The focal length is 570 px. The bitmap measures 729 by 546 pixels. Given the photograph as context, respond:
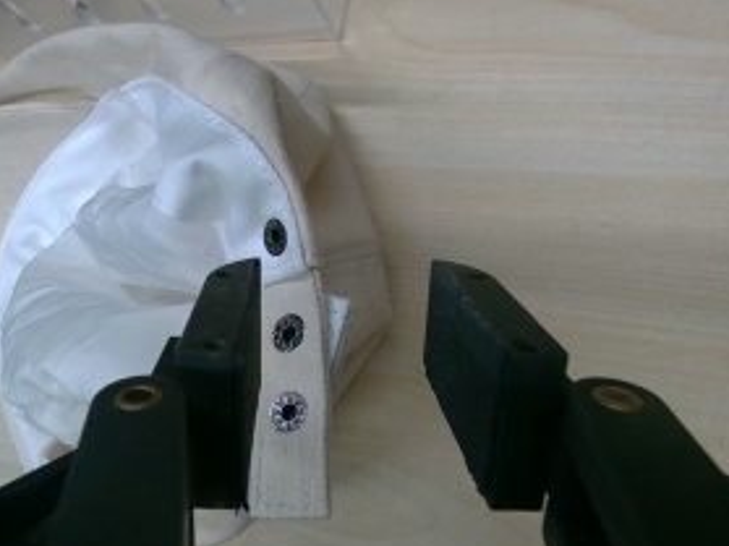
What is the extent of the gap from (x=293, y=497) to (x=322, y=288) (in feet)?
0.159

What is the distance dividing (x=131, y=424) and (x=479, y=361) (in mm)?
48

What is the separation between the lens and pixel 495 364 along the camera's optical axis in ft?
0.255

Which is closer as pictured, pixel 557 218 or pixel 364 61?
pixel 557 218

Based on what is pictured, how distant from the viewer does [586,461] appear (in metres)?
0.066

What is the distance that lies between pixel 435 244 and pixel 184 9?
0.482 ft

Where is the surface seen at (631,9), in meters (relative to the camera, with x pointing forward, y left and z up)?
(0.218, -0.096, 0.096)

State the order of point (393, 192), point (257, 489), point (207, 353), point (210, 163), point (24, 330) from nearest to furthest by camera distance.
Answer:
point (207, 353) < point (257, 489) < point (210, 163) < point (24, 330) < point (393, 192)

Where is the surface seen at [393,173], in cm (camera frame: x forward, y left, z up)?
(23.1, -1.1, 4.0)

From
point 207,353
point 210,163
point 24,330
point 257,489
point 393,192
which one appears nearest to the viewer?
point 207,353

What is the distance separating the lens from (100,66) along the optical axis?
0.213 metres

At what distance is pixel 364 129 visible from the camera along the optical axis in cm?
23.7

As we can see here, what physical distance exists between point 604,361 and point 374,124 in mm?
124

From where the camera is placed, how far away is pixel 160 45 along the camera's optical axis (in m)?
0.180

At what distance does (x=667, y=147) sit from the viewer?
20.7 centimetres

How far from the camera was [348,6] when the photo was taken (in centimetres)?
25.0

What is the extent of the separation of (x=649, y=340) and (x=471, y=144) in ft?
0.303

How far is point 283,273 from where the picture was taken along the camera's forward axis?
0.140m

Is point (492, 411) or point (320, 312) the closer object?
point (492, 411)

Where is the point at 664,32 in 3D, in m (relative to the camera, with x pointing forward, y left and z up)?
(0.213, -0.105, 0.085)

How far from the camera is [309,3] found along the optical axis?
0.226m

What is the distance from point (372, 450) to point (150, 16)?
208 mm
